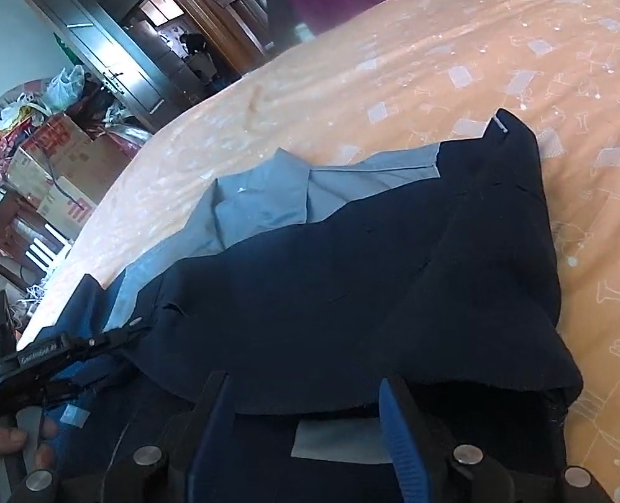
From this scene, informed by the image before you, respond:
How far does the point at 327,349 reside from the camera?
0.217 meters

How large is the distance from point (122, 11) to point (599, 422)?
4.035m

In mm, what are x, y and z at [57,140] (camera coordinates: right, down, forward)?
(-1206, -566, 1491)

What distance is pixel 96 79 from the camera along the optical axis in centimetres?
184.0

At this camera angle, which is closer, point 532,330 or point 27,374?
point 532,330

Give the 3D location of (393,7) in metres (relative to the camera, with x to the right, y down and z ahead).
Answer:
(0.207, -0.615, 0.796)

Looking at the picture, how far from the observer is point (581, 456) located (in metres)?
0.112

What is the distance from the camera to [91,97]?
1787 millimetres

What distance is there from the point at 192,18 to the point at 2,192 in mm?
1329

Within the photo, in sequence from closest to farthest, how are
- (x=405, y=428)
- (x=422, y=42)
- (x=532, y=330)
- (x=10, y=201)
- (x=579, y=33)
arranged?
1. (x=405, y=428)
2. (x=532, y=330)
3. (x=579, y=33)
4. (x=422, y=42)
5. (x=10, y=201)

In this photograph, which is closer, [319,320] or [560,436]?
[560,436]

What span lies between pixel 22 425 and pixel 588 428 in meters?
0.383

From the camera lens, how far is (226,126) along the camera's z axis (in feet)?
2.622

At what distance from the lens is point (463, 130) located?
30.9 cm

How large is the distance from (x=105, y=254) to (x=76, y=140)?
1279 mm

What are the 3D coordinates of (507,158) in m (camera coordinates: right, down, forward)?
(0.128, -0.063, 0.219)

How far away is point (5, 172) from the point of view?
1.375 m

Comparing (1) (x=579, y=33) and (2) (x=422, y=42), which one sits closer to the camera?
(1) (x=579, y=33)

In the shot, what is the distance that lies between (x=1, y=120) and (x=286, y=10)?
1.496 meters

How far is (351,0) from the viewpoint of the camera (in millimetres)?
1144

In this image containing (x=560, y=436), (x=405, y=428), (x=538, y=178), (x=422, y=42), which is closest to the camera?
(x=405, y=428)

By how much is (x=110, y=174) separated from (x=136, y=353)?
1.654 m

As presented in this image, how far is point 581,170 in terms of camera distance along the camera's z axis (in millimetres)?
207
